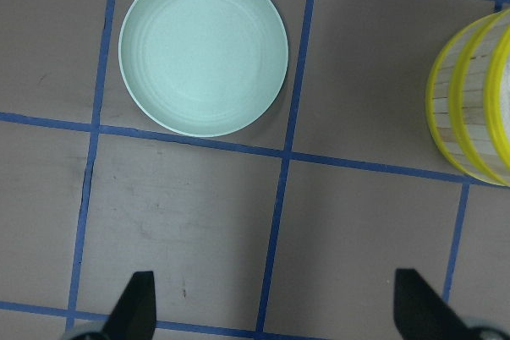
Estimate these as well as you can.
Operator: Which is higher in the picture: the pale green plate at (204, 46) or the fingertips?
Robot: the pale green plate at (204, 46)
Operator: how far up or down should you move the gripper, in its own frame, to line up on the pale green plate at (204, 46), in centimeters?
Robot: up 13.7 centimetres
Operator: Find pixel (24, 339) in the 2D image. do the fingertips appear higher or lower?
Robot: higher
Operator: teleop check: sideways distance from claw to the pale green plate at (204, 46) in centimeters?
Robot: left 5.9 centimetres
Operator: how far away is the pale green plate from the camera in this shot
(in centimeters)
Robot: 48.4 centimetres
